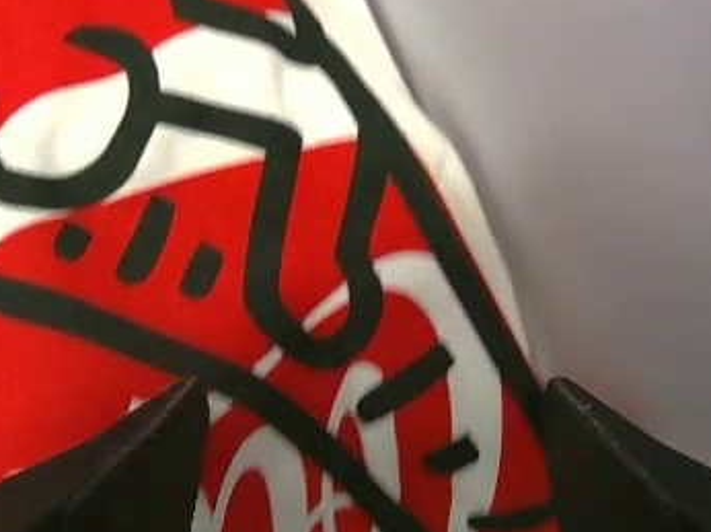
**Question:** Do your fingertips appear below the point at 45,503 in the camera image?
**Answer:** no

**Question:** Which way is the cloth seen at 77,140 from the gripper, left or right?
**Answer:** left

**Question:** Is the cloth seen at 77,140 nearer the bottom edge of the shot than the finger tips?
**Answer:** no

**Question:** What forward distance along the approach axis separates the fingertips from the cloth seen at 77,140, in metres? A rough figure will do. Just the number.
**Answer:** 0.05

